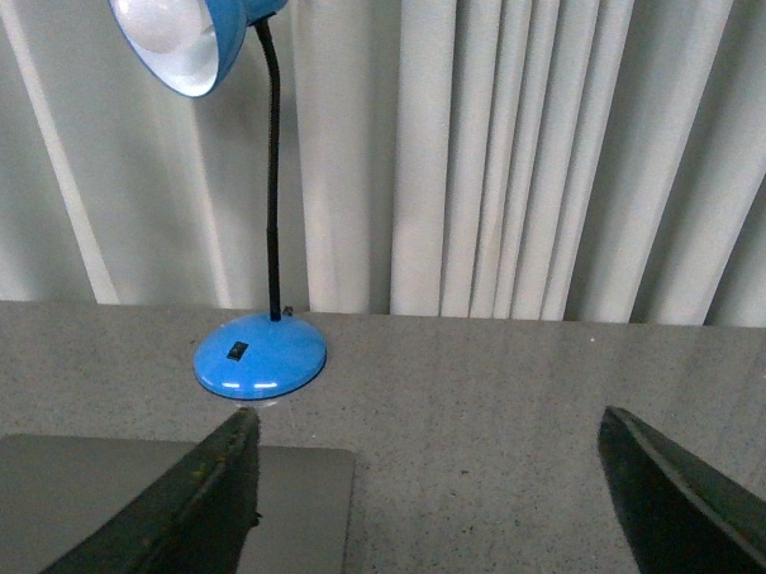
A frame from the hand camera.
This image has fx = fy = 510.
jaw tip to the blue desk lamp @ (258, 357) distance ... 42.9 centimeters
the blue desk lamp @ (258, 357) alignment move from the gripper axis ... 13.0 centimeters left, 22.7 centimeters down
